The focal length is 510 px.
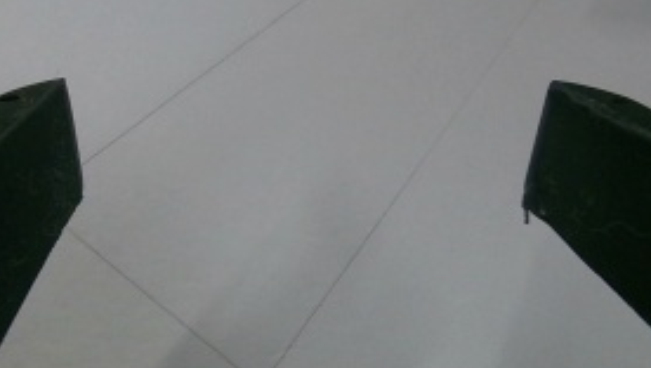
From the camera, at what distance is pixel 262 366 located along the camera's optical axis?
0.136 m

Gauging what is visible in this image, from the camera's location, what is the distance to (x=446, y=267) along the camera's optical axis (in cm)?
16.4

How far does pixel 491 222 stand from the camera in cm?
17.8

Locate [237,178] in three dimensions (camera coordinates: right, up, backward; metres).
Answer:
(-0.030, 0.002, -0.173)

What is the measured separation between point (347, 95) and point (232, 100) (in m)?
0.047

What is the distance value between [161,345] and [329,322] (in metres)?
0.046

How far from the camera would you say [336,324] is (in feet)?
0.481

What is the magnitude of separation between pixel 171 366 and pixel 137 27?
15.0 cm

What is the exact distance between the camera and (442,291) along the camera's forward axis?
0.159m

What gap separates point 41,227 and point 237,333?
0.074 metres

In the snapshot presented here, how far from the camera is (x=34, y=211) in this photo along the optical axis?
7.6cm

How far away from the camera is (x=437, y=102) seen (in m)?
0.212

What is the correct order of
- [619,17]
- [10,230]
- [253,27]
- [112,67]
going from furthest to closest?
[619,17]
[253,27]
[112,67]
[10,230]

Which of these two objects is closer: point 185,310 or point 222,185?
point 185,310

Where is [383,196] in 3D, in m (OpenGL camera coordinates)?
(0.019, -0.004, -0.178)

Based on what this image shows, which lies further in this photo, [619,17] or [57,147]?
[619,17]

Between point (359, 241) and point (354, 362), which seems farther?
point (359, 241)

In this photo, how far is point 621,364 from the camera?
0.154 meters

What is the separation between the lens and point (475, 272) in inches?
6.49

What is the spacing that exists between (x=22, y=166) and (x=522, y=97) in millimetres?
199

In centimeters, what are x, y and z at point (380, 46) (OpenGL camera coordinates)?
(2.5, 6.2, -23.1)

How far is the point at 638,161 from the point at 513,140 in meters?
0.132

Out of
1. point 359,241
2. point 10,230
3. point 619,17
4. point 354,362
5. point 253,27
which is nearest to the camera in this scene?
point 10,230
